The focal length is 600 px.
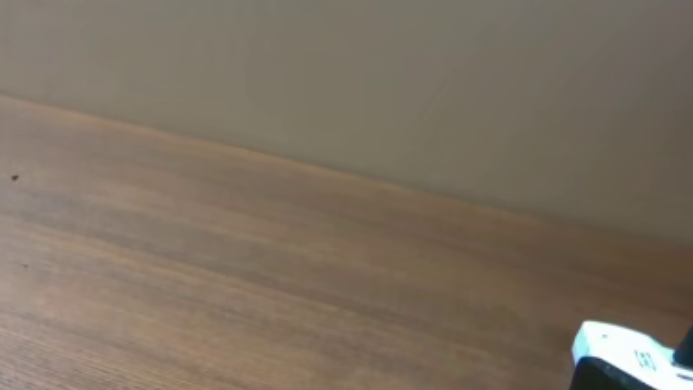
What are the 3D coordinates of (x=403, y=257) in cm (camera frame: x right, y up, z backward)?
(4.6, -5.1, -50.9)

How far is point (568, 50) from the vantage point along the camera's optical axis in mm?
568

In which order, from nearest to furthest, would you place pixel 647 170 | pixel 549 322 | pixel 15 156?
pixel 549 322
pixel 15 156
pixel 647 170

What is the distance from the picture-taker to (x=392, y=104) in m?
0.612

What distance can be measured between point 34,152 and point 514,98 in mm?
470

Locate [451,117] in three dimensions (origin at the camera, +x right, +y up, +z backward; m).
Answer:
(0.103, 0.078, -0.609)

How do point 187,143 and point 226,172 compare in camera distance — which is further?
point 187,143

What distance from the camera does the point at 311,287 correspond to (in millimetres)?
450

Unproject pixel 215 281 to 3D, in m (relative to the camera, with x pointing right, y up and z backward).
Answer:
(-0.096, -0.063, -0.431)

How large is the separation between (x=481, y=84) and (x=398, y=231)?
0.556 feet

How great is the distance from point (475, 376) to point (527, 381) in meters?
0.034

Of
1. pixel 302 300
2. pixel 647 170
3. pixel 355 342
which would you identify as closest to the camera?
pixel 355 342

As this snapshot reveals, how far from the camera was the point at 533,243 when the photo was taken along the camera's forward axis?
575 mm

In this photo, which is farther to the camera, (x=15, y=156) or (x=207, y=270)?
(x=15, y=156)

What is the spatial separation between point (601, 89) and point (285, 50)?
302mm

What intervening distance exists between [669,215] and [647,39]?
17.5 centimetres

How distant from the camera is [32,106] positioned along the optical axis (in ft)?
2.147

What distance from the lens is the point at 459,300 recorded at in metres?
0.469

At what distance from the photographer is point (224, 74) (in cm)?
62.5

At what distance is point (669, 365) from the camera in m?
0.345

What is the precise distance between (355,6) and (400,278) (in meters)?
0.267

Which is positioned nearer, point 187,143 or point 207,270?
point 207,270

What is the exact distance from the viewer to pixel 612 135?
23.41 inches
